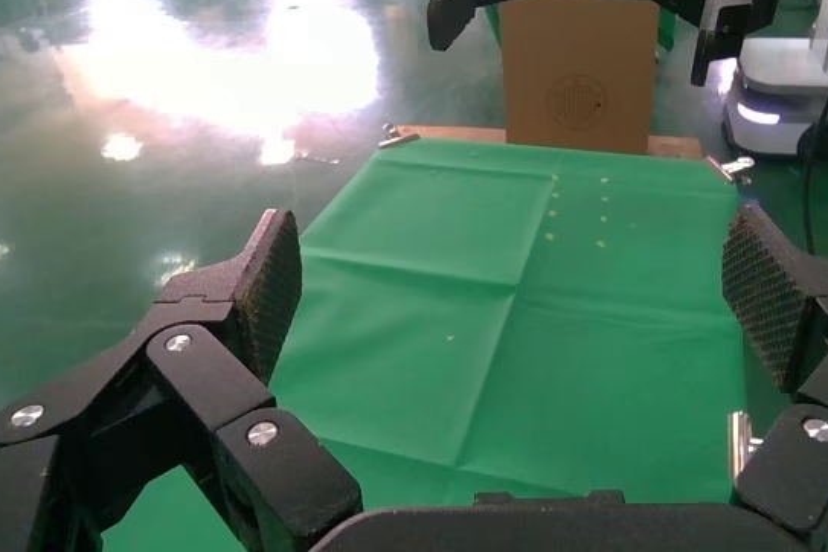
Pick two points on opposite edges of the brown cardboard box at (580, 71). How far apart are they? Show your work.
Actual size ≈ 39.0 cm
Endpoints: (504, 66), (653, 76)
Apparent size = √((653 − 504)² + (76 − 66)²) = 149 px
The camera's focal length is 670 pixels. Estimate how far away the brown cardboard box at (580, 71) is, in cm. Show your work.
Distance = focal length × actual size / apparent size = 670 × 39.0 / 149 = 175.4 cm
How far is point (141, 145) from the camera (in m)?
2.665
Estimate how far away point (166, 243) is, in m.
2.162
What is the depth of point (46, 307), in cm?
192.9
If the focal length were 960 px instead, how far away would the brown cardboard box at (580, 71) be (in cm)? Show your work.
Distance = focal length × actual size / apparent size = 960 × 39.0 / 149 = 251.3 cm
